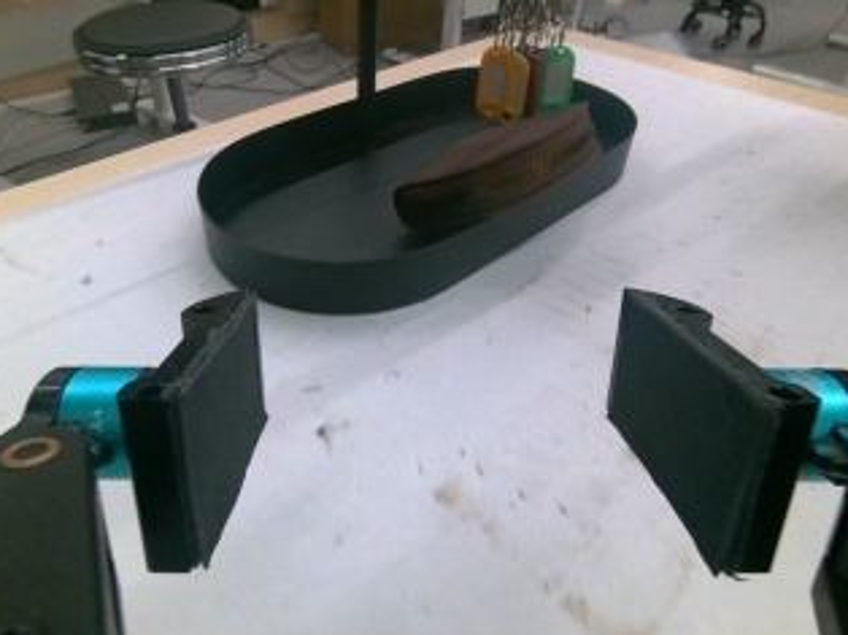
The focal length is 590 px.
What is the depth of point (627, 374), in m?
0.114
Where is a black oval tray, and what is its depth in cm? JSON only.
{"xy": [320, 263], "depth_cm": 25.0}
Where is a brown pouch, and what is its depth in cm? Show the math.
Location: (519, 155)
Endpoints: (397, 212), (591, 124)
Span in pixels = √((591 − 397)² + (212 − 124)²) = 213 px
Actual span ≈ 11.1 cm
Distance from the camera = focal length × actual span ÷ span in pixels = 590 × 11.1 ÷ 213 = 30.7 cm
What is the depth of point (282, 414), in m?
0.225
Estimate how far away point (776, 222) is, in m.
0.333
